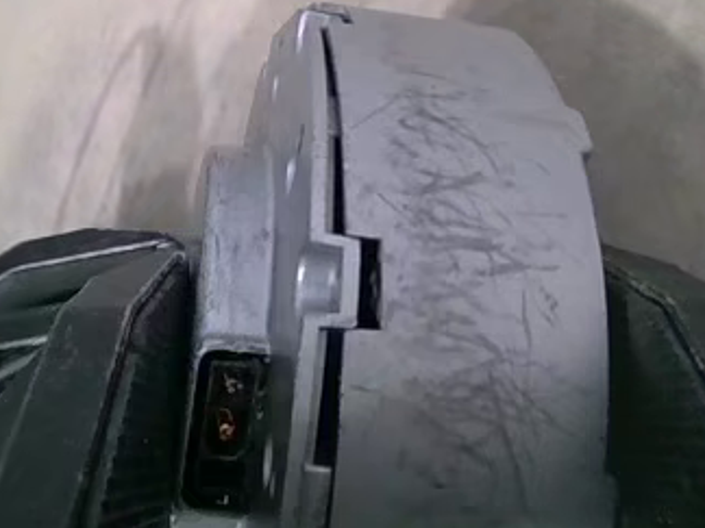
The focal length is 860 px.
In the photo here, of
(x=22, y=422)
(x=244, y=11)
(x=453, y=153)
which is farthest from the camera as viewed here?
(x=244, y=11)

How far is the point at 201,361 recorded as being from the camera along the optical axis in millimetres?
87

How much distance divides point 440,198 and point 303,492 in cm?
3.1

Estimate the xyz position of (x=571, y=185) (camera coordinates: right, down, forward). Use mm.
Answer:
(22, -8, 90)

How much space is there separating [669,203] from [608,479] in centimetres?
3.8

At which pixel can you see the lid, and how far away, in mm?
(262,327), 87 mm

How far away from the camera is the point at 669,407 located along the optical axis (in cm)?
7.7

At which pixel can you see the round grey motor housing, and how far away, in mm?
(449, 387), 79 mm

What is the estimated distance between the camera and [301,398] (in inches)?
3.03

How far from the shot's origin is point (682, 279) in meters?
0.086

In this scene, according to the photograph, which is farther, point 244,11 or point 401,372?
point 244,11

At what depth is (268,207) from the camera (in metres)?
0.097

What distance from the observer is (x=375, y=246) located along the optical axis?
0.082m

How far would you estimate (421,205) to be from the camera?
0.279 feet

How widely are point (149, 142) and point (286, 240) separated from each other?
17.9 centimetres

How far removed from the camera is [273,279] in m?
0.089

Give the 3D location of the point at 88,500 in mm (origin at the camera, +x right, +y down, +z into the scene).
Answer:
(-19, 17, 63)

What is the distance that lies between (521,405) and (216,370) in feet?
0.098
